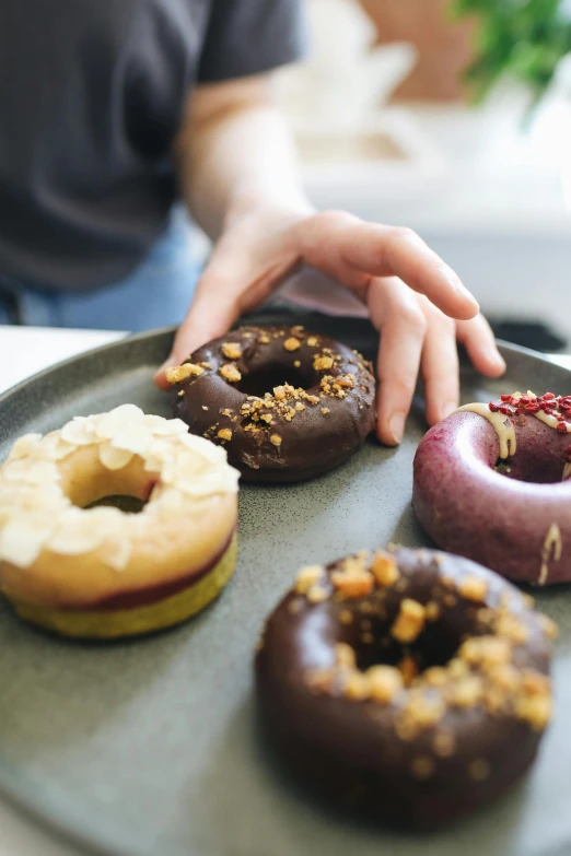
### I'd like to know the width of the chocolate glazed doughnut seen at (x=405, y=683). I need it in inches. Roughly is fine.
Best guess: 3in.

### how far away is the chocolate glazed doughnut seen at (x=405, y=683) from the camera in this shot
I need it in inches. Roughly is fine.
The chocolate glazed doughnut seen at (x=405, y=683) sits about 13in away.

